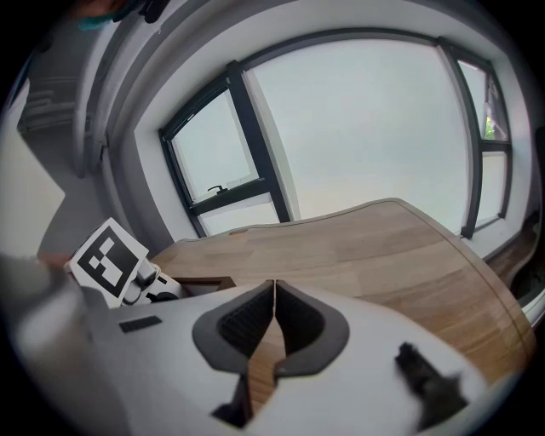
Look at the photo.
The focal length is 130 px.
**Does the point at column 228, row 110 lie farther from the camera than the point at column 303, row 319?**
Yes

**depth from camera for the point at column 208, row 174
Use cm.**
About 101.1 centimeters

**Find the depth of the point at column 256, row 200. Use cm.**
About 95.3 centimeters

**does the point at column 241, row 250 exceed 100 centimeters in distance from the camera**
No

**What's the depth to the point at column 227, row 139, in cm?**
About 84.6 centimeters

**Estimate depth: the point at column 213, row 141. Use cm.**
About 87.8 centimeters

